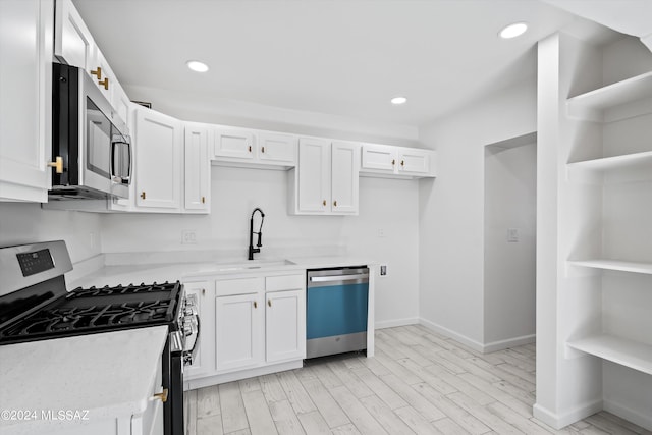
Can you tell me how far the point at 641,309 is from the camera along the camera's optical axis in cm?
205

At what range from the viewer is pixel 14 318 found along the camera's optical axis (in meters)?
1.24

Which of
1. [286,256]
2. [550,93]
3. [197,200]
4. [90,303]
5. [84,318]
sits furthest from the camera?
[286,256]

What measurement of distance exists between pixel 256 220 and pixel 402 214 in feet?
6.05

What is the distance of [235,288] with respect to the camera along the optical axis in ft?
8.53

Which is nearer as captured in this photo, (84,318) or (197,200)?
(84,318)

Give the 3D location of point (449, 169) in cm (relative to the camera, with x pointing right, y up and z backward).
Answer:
(140, 54, -364)

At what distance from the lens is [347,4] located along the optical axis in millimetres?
1788

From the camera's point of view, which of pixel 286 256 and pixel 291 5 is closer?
pixel 291 5

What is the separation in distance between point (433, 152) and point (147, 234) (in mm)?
3166

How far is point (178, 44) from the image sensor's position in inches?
86.5

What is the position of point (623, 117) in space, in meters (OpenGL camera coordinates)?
(1.97, 0.66, -2.12)

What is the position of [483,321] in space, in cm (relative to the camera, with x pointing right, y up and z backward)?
(157, -104, -320)

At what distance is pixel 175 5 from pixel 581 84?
261 centimetres

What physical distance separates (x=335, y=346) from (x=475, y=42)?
268 cm

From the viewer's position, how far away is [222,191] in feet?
10.5

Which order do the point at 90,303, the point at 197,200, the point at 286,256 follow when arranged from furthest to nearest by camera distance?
the point at 286,256 > the point at 197,200 > the point at 90,303

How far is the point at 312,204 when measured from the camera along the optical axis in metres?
3.23

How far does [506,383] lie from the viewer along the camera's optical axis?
261 cm

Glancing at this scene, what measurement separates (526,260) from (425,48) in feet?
8.34

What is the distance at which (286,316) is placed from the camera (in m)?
2.78

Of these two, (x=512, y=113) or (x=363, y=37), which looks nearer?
(x=363, y=37)

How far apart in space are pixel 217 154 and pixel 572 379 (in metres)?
3.15
